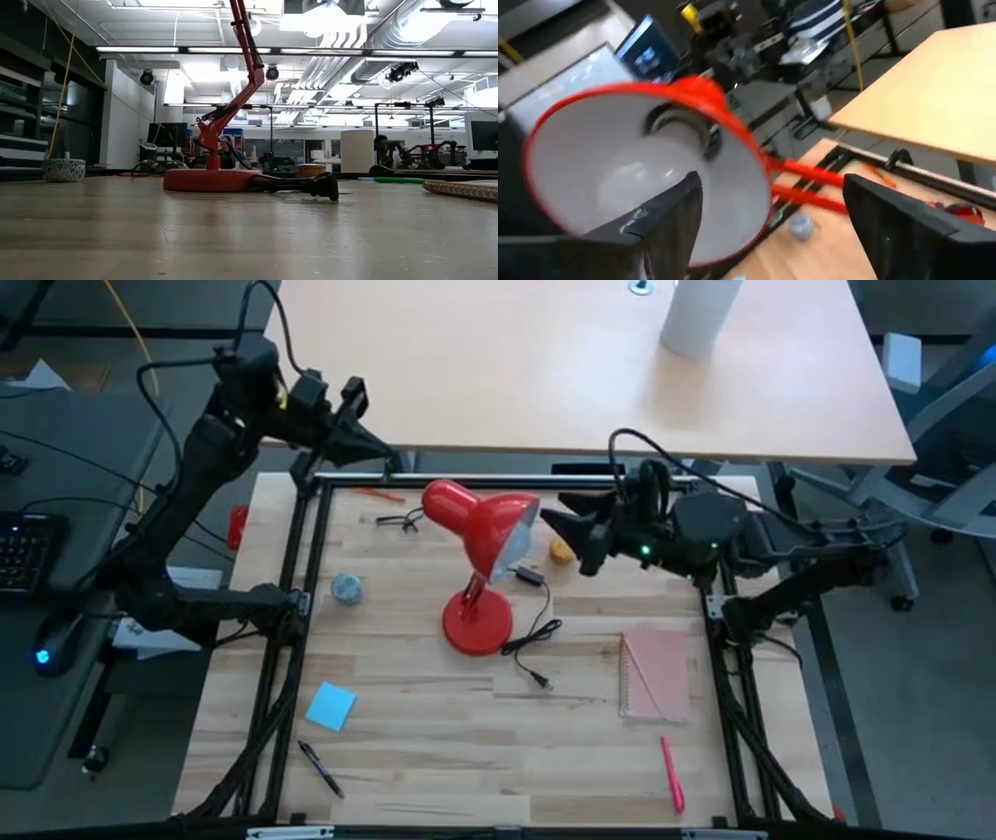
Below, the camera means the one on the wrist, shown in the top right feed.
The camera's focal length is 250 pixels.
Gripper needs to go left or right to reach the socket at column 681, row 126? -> left
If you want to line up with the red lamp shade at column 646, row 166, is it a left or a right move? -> left
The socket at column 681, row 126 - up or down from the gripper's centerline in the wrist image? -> up
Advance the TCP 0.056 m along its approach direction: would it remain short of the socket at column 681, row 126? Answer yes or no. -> no
